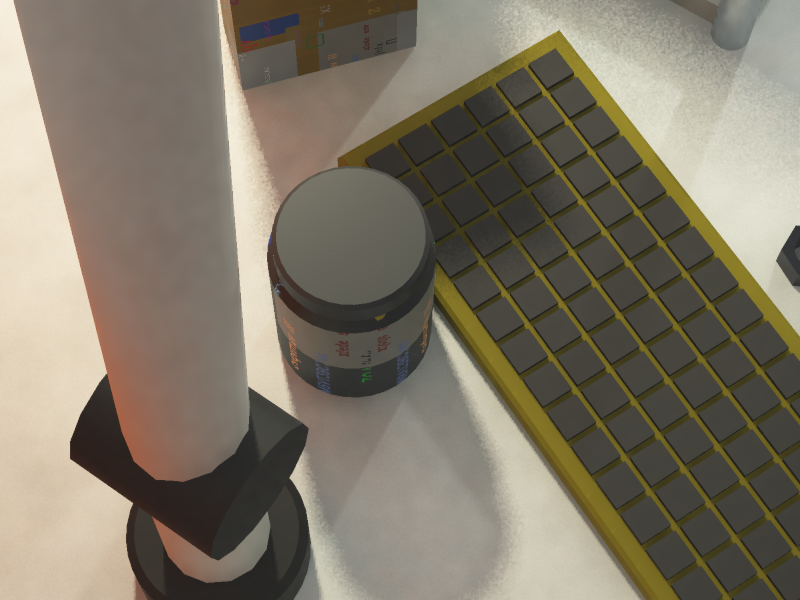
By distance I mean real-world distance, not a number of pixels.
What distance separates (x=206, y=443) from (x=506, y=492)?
24.6cm

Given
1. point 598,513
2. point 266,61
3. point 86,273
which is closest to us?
point 86,273

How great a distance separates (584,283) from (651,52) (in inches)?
5.49

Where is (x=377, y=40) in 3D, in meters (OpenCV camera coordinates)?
(-0.011, -0.127, 0.924)

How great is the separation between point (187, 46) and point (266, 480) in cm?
29.0

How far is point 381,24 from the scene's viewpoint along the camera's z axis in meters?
0.911

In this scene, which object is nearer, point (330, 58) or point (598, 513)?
point (598, 513)

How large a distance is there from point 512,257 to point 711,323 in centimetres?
9.7

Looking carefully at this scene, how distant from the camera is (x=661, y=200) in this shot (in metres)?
0.895

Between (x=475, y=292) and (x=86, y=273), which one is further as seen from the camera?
(x=475, y=292)

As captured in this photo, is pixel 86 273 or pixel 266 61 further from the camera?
pixel 266 61

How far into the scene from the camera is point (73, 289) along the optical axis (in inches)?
35.05

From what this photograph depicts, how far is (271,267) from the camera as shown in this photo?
0.799 metres

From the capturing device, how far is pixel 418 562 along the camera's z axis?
84.2cm

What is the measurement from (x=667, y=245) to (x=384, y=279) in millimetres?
171

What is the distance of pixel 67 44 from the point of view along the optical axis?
0.415 meters

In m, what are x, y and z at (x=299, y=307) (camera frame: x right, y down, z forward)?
(-0.042, 0.003, 0.791)

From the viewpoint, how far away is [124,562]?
2.757 feet

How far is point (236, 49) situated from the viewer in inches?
35.23

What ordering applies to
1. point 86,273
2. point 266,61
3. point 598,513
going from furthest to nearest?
point 266,61, point 598,513, point 86,273

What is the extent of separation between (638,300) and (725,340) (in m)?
0.044

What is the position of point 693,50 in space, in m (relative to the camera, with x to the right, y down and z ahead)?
(0.147, -0.125, 0.942)

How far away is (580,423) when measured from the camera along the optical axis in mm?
849
